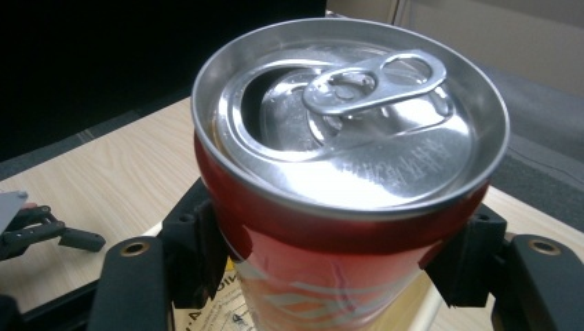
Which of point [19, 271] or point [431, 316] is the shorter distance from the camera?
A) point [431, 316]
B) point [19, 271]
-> A)
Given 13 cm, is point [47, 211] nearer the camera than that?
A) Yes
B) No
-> B)
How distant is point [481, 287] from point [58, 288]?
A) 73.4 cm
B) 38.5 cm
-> B)
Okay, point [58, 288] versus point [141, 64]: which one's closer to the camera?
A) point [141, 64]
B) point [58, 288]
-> B)
